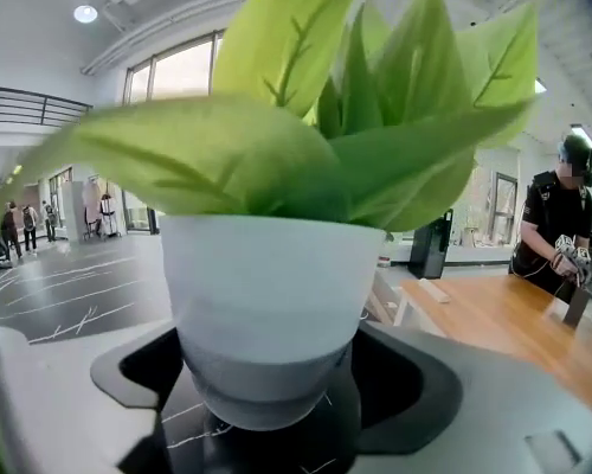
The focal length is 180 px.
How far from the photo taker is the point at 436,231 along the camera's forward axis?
2290 mm

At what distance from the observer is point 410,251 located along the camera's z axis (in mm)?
2848

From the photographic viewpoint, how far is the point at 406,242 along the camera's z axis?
2.857 m

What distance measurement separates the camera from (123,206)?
307.3 cm

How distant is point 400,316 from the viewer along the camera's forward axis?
811mm
